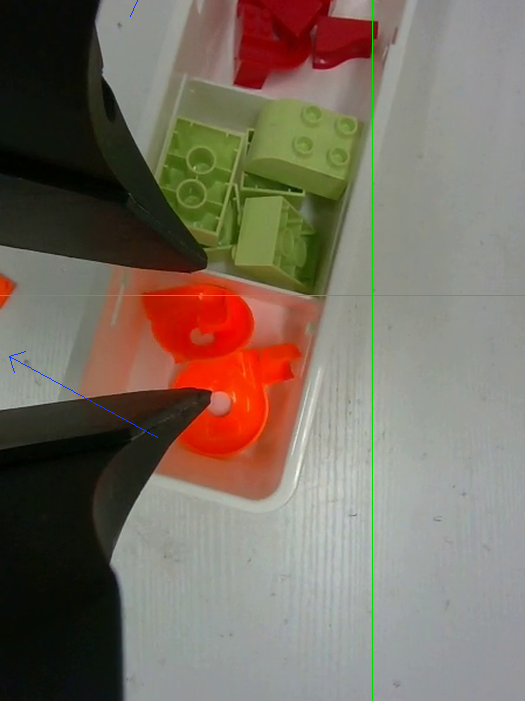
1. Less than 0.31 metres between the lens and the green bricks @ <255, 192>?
yes
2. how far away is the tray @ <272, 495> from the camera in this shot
approx. 0.178 metres
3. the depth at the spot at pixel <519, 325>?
approx. 0.248 metres
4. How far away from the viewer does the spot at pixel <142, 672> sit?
approx. 0.233 metres
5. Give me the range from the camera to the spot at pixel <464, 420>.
approx. 0.244 metres
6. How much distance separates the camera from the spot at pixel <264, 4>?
approx. 0.230 metres
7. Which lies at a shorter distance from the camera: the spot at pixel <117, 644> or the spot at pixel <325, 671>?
the spot at pixel <117, 644>
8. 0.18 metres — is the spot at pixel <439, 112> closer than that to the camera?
no
